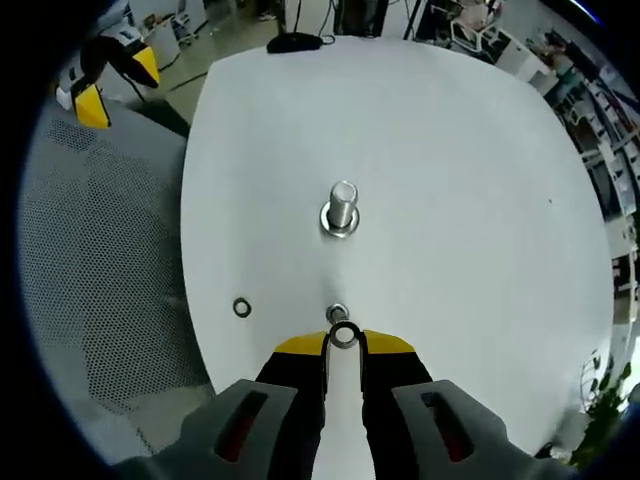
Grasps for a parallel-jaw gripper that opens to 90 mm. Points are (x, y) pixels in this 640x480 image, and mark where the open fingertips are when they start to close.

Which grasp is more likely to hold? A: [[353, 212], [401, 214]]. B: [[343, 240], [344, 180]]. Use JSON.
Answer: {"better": "B", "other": "finger_hits_object"}

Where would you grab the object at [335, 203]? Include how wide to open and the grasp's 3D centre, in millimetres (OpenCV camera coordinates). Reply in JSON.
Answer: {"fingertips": [[316, 207], [365, 214]], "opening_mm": 41, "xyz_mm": [6, -24, 171]}

